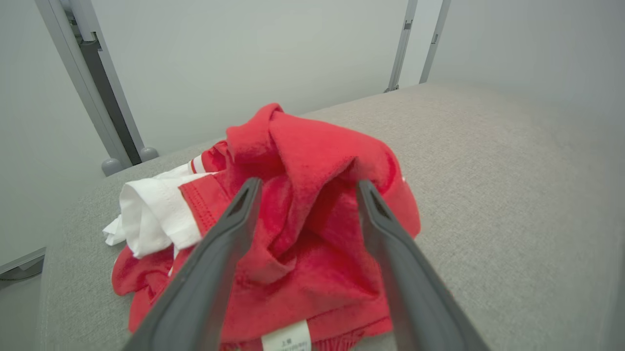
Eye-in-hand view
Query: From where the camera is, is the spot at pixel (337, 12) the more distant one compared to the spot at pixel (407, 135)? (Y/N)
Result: Y
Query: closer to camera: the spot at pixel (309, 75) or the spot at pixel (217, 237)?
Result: the spot at pixel (217, 237)
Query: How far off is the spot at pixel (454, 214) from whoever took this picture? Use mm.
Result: approximately 270 mm
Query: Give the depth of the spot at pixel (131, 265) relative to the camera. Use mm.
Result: approximately 170 mm
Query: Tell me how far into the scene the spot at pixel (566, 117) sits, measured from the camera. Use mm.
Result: approximately 568 mm
